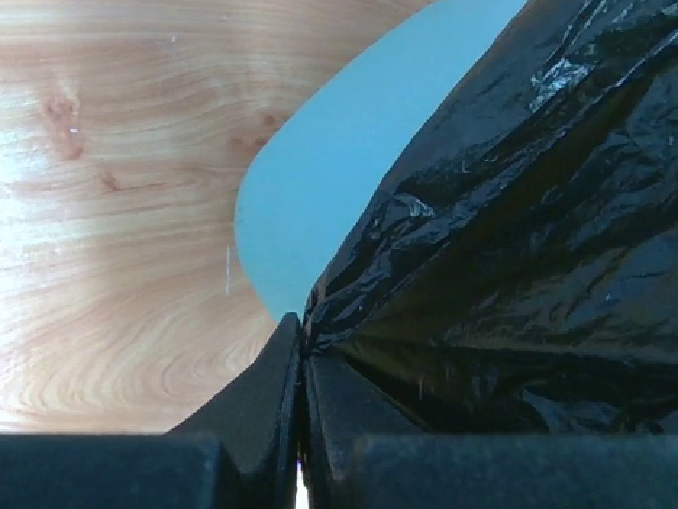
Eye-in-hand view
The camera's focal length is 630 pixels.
Question: point [76, 335] further from lens than point [333, 405]
Answer: yes

Question: please estimate depth for point [225, 113]
Give it in cm.
Answer: approximately 28.4 cm

Question: Give the depth of point [197, 18] relative to the camera. Give it in cm.
Answer: approximately 27.3 cm

Question: Which one is more in the foreground, point [199, 380] or point [51, 129]?
Answer: point [51, 129]

Question: Where along the depth axis is point [147, 399], counting from the camera (cm)?
Answer: approximately 28.6 cm

Question: How far is point [225, 113] located from point [147, 399] (cm)?
Answer: approximately 13.7 cm

